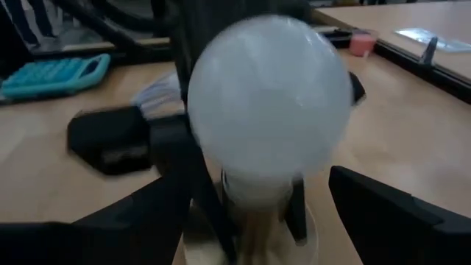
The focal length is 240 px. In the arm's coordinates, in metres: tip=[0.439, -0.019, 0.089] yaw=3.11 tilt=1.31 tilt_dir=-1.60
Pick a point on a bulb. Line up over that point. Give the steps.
Bulb: pixel (270, 87)
Going straight down, the gripper lands at: (259, 174)
Offset right in the picture ≈ 0.002 m
Offset up in the picture ≈ -0.006 m, after correcting for the viewing angle (in raw pixels, the point is above the landing spot)
Picture right, in the arm's axes = (cos(yaw), sin(yaw)) = (cos(3.11), sin(3.11)) = (-1.000, 0.032)
Picture up, in the arm's axes = (-sin(yaw), cos(yaw)) = (-0.032, -1.000)
Move = offset right × picture right + offset up × picture up = 0.002 × (-1.000, 0.032) + (-0.006) × (-0.032, -1.000) = (-0.002, 0.006) m
New position = tip + move = (0.439, -0.019) + (-0.002, 0.006) = (0.437, -0.013) m
Length of the move = √((-0.002)² + 0.006²) = 0.006 m
Already lined up (within 0.02 m)? 0.006 < 0.02, so yes
